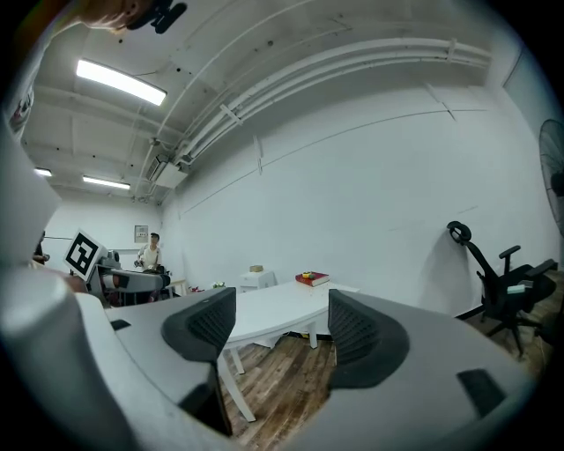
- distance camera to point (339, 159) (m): 1.26
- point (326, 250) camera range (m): 1.26
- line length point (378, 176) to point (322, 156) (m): 0.63
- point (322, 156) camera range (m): 1.35
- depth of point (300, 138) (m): 1.49
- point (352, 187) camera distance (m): 1.19
